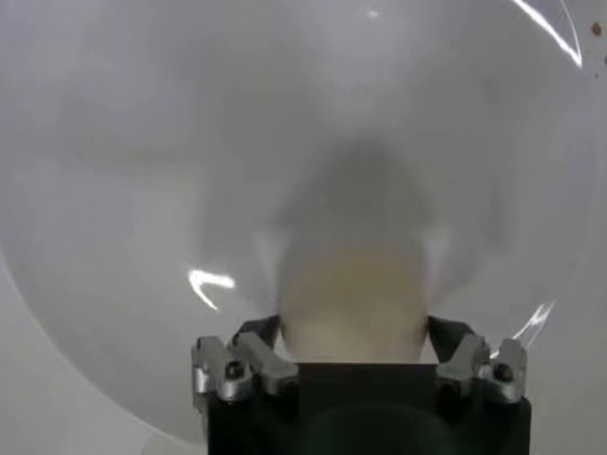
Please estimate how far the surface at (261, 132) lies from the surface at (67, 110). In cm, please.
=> 9.9 centimeters.
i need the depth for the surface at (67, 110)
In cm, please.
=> 21.8 centimeters.
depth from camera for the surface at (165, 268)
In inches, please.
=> 9.3 inches.
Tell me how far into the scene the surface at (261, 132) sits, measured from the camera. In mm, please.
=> 230 millimeters.
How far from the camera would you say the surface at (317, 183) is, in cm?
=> 23.4 centimeters.
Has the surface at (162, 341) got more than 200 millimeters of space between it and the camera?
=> Yes.
